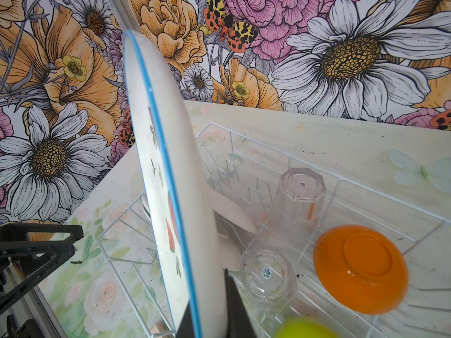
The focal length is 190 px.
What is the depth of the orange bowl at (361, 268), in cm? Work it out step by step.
Real size ~ 10.6 cm
Edges: (341, 304), (380, 233)
Size in the image = sqrt((380 - 341)**2 + (304 - 233)**2) = 81 px
Distance from the camera = focal length * real size / size in the image = 190 * 10.6 / 81 = 24.9 cm
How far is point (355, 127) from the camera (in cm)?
45.8
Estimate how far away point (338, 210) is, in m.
0.37
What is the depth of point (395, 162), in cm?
38.5
